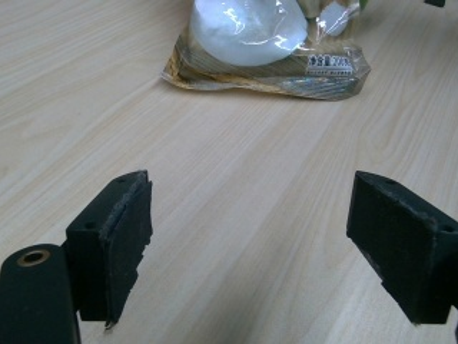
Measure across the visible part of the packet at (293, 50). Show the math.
Real size ≈ 13.7 cm
Opposite edges: (173, 50), (361, 50)
Apparent size = 361 - 173 = 188 px
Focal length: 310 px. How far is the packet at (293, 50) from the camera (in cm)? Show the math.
Depth = focal length × real size / apparent size = 310 × 13.7 / 188 = 22.6 cm
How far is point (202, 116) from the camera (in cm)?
20.7
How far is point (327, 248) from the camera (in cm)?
15.7
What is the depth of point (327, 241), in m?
0.160
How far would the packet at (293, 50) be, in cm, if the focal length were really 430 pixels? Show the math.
Depth = focal length × real size / apparent size = 430 × 13.7 / 188 = 31.3 cm
